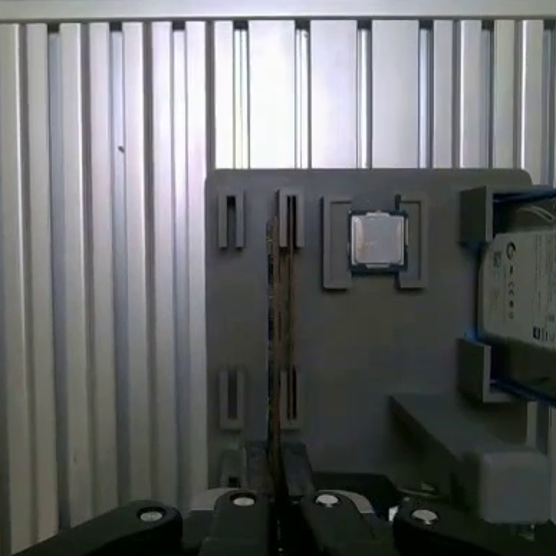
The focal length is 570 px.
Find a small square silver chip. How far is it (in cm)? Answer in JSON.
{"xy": [377, 233], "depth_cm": 34.4}
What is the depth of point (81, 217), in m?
0.362
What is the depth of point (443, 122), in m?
0.358
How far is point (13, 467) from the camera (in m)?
0.369
